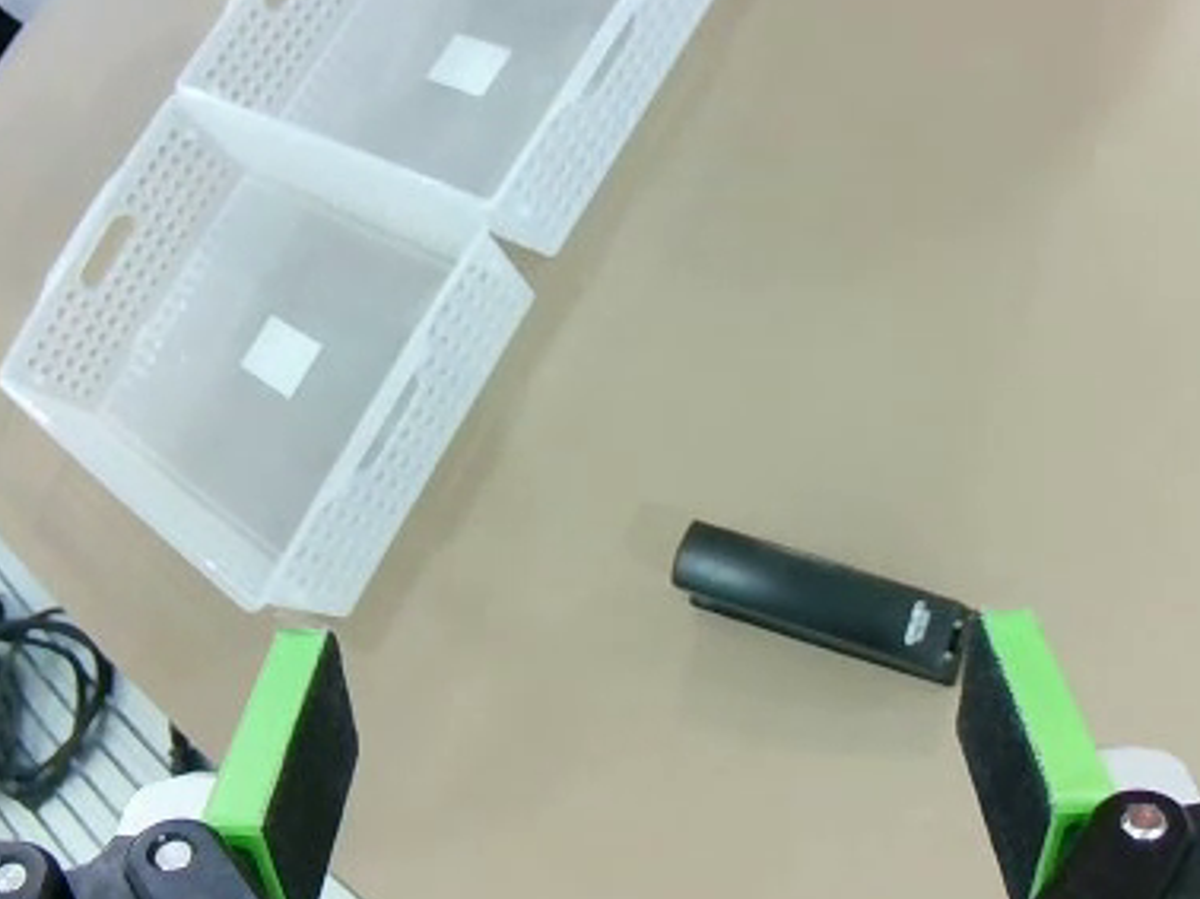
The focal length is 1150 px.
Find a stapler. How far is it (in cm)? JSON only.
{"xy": [811, 601], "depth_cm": 42.8}
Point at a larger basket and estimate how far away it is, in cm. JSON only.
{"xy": [401, 462], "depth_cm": 54.3}
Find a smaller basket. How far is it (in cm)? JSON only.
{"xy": [573, 141], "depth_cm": 56.7}
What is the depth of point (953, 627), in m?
0.417
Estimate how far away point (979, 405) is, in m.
0.477
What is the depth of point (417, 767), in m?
0.508
